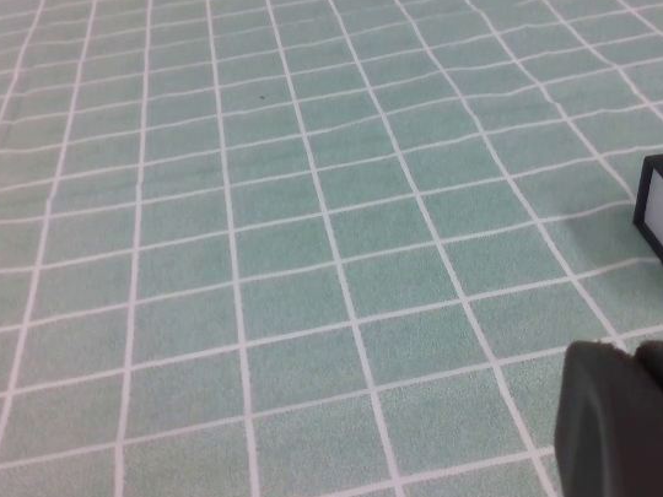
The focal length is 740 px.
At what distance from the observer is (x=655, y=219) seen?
0.32 meters

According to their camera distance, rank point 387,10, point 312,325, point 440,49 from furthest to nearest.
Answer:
1. point 387,10
2. point 440,49
3. point 312,325

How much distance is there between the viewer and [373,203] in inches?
14.72

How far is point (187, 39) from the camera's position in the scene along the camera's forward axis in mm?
551

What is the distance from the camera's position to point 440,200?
1.210 feet

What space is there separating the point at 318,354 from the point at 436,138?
164 millimetres

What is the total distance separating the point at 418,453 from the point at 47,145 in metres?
0.32

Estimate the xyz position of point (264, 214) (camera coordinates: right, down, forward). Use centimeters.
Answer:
(-3.4, -1.8, 37.9)

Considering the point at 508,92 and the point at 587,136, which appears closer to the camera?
the point at 587,136

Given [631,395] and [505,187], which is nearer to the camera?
[631,395]

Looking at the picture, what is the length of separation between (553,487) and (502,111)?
239 millimetres

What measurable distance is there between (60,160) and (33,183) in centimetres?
2.4

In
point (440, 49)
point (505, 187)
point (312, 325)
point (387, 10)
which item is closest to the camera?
point (312, 325)

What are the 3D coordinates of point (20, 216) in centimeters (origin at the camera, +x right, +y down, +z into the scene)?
(-16.8, -1.7, 40.5)

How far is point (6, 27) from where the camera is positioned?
0.61m

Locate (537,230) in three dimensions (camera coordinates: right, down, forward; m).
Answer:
(0.095, -0.009, 0.343)

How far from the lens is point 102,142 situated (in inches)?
17.87

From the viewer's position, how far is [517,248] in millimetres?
335

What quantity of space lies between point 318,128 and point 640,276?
0.662 feet

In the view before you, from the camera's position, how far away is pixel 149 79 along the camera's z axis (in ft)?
1.67

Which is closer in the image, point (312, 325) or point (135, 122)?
point (312, 325)

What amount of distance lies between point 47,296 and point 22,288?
1.6 cm

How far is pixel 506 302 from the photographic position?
0.31 meters
